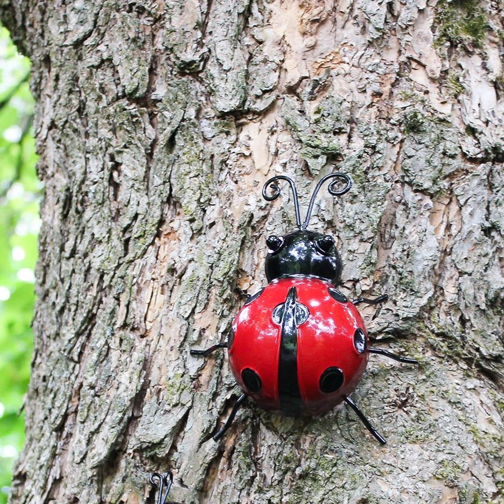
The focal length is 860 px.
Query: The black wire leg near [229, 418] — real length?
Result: 1.4 in
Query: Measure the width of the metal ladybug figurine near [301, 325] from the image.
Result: 5.7 in
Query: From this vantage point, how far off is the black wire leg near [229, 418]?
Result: 22.4 in
